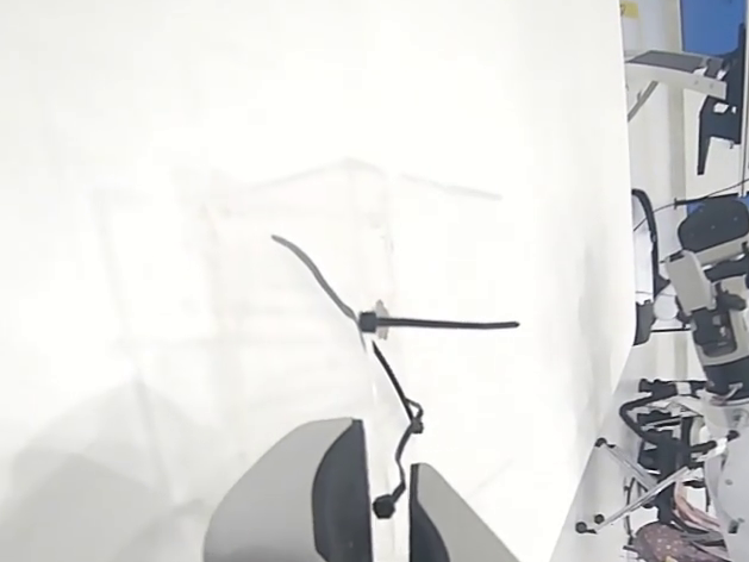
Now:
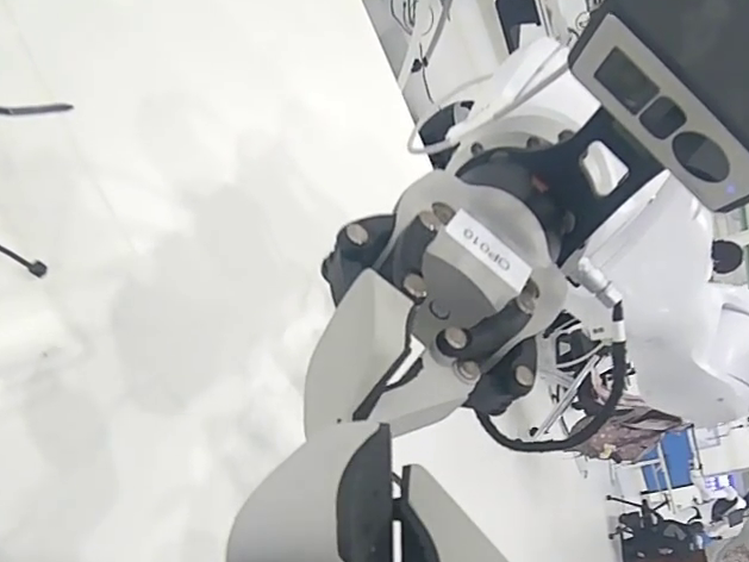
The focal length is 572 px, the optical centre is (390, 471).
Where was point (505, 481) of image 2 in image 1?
[561, 558]
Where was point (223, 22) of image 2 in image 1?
[544, 166]
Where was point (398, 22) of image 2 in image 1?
hidden
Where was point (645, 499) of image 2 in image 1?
out of view
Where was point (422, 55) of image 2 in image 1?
hidden
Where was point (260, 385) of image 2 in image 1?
[491, 519]
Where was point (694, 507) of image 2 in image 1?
out of view
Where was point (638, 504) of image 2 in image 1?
out of view
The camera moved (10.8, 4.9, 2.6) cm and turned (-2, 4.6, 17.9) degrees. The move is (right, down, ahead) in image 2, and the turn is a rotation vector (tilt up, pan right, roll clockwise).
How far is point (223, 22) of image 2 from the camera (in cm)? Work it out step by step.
Same point in image 1: (544, 166)
Lens distortion: too large to triangulate
Depth by eye: about 34.2 cm
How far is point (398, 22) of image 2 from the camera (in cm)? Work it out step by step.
Same point in image 1: hidden, so can't triangulate
Depth by eye: about 255.9 cm
